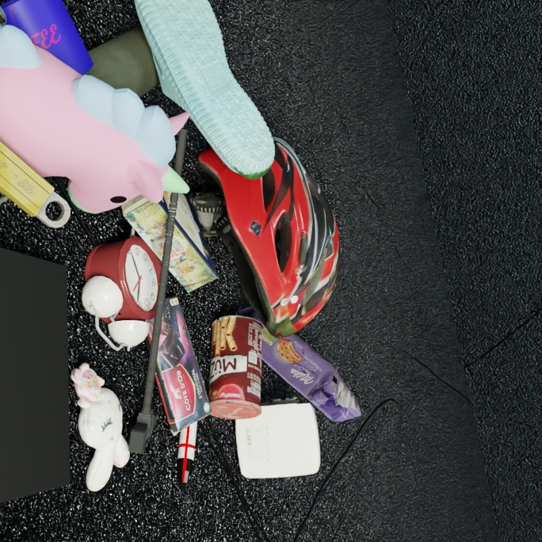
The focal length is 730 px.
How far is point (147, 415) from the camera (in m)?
0.74
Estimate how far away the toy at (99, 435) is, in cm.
71.8
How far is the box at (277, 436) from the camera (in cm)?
101.8
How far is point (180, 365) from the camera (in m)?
0.85
